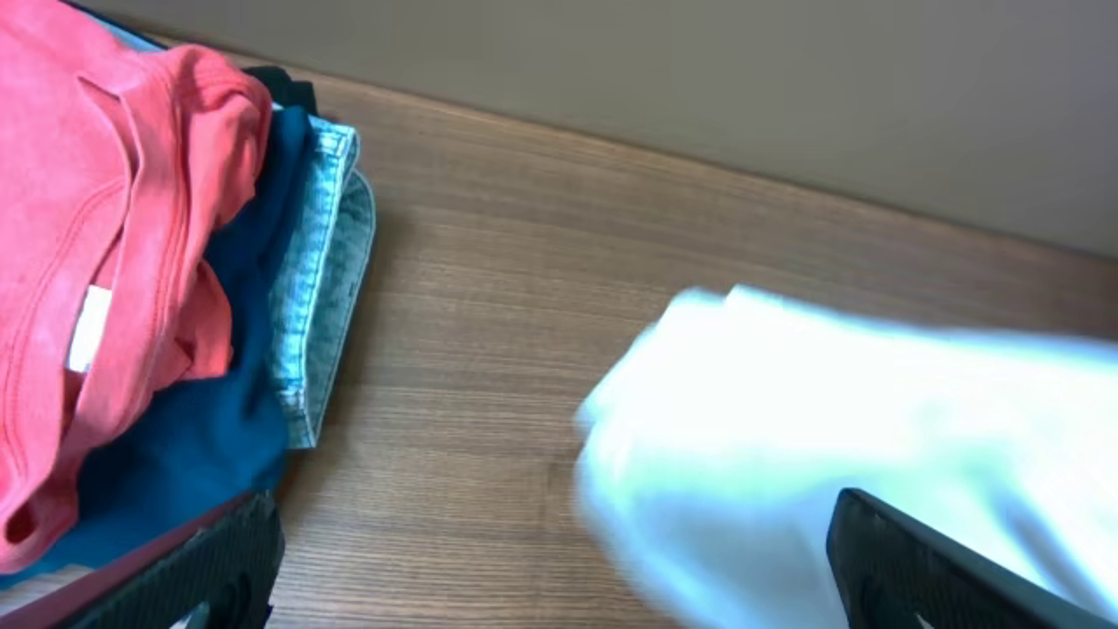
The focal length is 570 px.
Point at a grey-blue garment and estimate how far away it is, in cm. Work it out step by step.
Position in the image: (317, 287)
Edge pixels: (288, 420), (352, 130)
Span in the image = √((352 - 288)² + (420 - 130)²) = 297 px
Actual span ≈ 16.7 cm
Depth = focal length · actual span / span in the image = 570 · 16.7 / 297 = 32.1 cm
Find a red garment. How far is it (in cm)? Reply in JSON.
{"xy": [133, 128], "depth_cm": 23.3}
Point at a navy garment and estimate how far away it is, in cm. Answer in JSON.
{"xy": [200, 453], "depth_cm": 26.5}
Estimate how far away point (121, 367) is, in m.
0.225
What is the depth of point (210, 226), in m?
0.246
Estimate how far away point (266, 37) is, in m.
0.419
